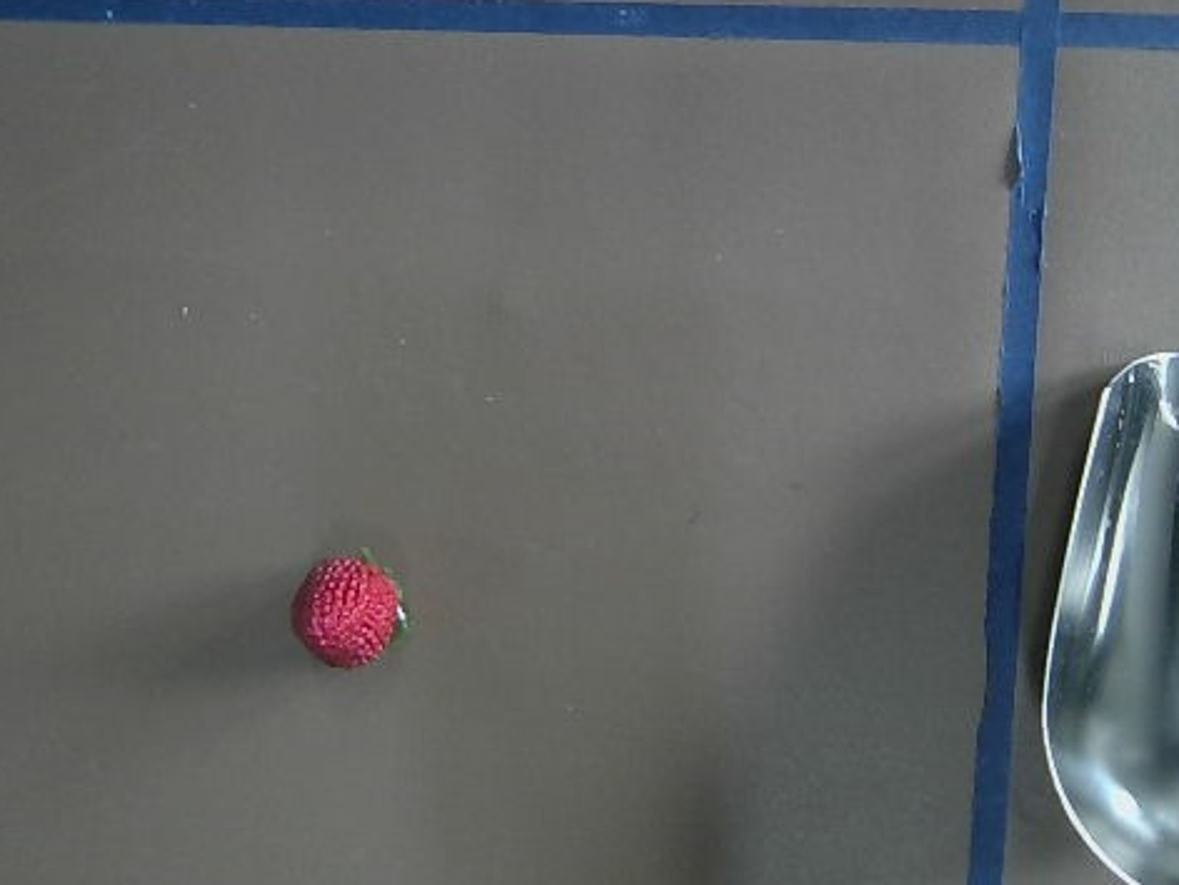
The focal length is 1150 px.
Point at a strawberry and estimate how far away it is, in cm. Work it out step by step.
Location: (348, 611)
Edge pixels: (309, 649), (386, 571)
Apparent size = √((386 − 309)² + (649 − 571)²) = 110 px
Real size ≈ 3.1 cm
Distance from the camera = focal length × real size ÷ apparent size = 1150 × 3.1 ÷ 110 = 32.4 cm
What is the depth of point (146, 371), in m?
0.37
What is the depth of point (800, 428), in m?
0.34
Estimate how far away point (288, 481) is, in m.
0.36
